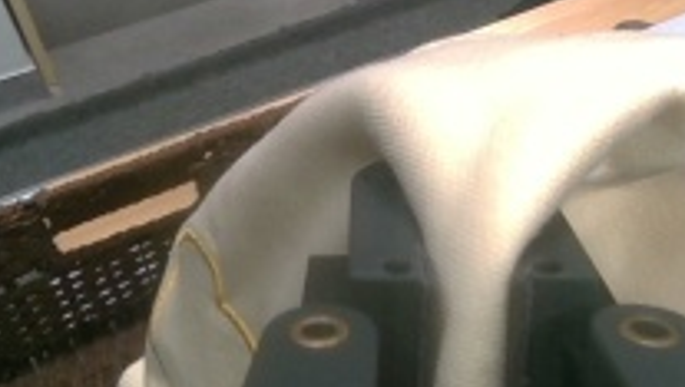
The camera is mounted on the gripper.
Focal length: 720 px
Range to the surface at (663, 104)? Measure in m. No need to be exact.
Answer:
0.09
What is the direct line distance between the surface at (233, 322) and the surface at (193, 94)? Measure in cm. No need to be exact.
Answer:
142
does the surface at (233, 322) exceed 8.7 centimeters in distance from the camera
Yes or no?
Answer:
yes
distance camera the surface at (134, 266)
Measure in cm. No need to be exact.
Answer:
42
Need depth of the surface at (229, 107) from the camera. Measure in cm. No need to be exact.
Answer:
150
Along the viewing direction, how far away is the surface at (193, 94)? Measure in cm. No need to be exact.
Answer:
153
